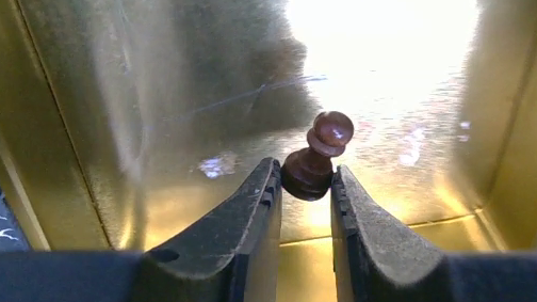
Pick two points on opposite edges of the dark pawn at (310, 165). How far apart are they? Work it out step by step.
Actual size ≈ 2.9 cm
Opposite edges: (296, 197), (335, 111)
Size in pixels = √((335 - 296)² + (197 - 111)²) = 94 px
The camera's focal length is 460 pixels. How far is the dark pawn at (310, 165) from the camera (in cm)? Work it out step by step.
Distance = focal length × actual size / size in pixels = 460 × 2.9 / 94 = 14.2 cm
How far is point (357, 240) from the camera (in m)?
0.084
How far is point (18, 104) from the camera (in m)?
0.118
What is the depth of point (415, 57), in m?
0.164
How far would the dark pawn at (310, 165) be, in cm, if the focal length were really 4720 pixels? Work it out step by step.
Distance = focal length × actual size / size in pixels = 4720 × 2.9 / 94 = 145.6 cm
